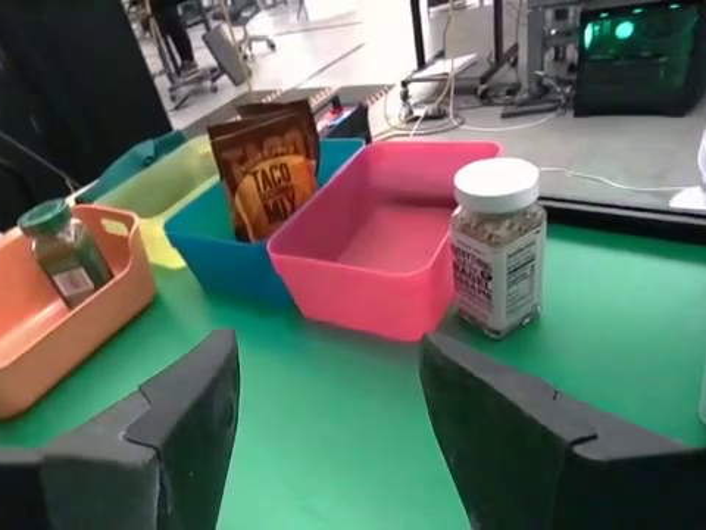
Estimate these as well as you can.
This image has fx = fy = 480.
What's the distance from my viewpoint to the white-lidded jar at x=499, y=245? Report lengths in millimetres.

The white-lidded jar at x=499, y=245 lies at roughly 272 mm from the camera.

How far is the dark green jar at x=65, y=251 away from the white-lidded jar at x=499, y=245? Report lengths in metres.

The segment joining the dark green jar at x=65, y=251 and the white-lidded jar at x=499, y=245 has a length of 0.347 m.

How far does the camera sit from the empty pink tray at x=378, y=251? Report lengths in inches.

The empty pink tray at x=378, y=251 appears at a camera distance of 16.9 in.

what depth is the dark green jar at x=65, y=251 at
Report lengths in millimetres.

The dark green jar at x=65, y=251 lies at roughly 417 mm from the camera.

